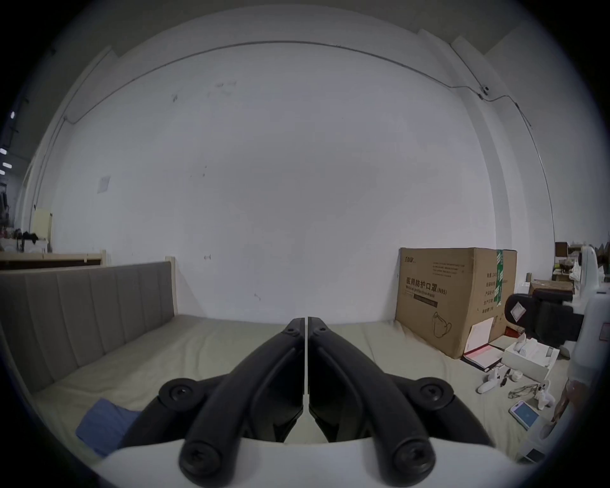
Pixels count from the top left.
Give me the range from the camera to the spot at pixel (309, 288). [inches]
Looks like 42.3 in.
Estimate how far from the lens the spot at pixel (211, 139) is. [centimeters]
I'd estimate 105.3 cm.
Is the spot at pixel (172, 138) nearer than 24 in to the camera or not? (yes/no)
No.
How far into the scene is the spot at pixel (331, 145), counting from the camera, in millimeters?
The camera is 1113 mm from the spot at pixel (331, 145).
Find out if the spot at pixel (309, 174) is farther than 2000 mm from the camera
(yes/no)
No.
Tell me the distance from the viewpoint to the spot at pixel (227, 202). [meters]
That's 1.053 m.
